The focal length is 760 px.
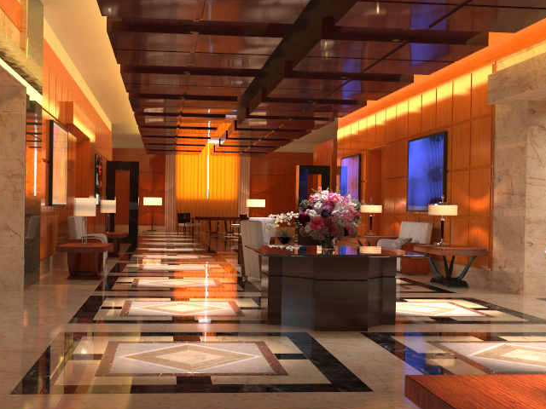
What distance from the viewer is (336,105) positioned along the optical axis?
611 inches

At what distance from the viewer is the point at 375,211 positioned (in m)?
16.0

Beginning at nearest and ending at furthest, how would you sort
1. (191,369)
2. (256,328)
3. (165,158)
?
(191,369)
(256,328)
(165,158)

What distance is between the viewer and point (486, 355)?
622cm

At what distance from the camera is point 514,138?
1114 centimetres

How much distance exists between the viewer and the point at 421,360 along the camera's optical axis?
5.94 m

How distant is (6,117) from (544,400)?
29.1ft

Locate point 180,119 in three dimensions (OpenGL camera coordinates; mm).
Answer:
(-2300, 2105, -18695)

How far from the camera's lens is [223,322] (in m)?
7.64

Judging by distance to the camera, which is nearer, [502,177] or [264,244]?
[502,177]

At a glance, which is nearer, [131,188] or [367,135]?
[367,135]

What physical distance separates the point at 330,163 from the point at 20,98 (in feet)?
55.0

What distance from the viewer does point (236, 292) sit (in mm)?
10309

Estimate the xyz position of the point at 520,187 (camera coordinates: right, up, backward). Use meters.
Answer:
(3.51, 0.25, -10.90)

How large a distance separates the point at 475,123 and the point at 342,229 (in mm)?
5516

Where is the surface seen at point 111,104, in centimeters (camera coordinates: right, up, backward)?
(-485, 301, -2251)

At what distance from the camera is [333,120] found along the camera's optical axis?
60.2 ft

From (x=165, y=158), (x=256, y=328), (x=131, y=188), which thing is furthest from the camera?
(x=165, y=158)

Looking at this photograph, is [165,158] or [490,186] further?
[165,158]

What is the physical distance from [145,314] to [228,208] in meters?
26.7

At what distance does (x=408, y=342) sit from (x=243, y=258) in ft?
18.7

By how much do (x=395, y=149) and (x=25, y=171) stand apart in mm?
8872

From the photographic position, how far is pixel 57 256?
14.0 meters
